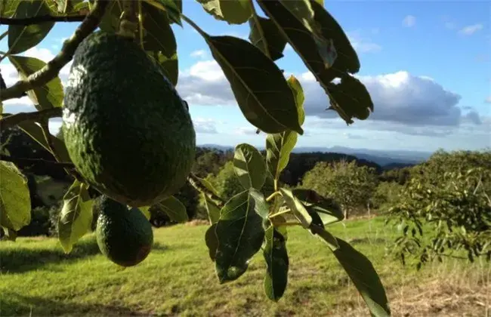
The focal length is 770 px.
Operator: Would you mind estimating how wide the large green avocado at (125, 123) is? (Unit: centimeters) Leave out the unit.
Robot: 7.9
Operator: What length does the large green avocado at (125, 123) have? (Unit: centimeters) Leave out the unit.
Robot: 11.5
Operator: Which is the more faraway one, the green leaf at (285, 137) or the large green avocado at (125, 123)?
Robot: green leaf
